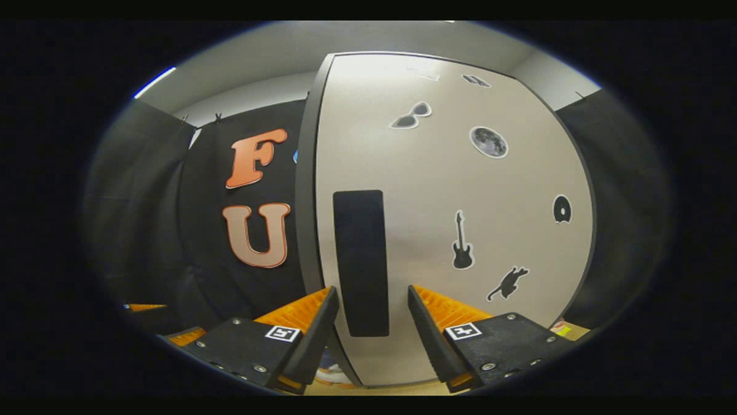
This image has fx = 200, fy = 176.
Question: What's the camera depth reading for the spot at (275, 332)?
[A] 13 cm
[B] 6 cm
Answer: [B] 6 cm

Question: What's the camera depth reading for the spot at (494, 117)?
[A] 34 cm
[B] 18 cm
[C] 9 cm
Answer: [B] 18 cm

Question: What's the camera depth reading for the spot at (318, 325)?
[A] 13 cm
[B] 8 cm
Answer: [B] 8 cm

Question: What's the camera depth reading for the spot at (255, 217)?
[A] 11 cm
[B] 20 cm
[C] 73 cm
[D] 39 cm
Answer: [D] 39 cm

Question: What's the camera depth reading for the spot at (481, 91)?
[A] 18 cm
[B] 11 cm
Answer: [A] 18 cm

